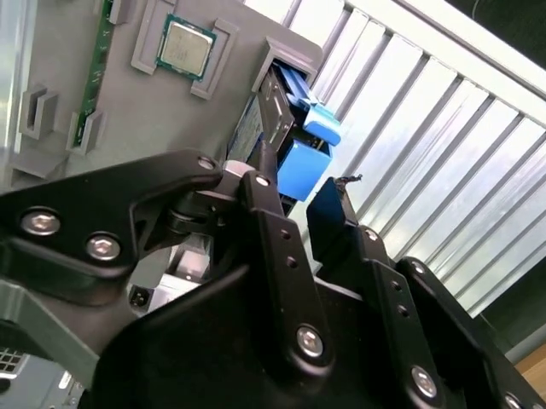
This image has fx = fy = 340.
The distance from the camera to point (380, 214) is 36.8 centimeters.
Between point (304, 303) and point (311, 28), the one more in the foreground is point (304, 303).
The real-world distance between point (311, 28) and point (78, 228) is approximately 25.7 centimeters.
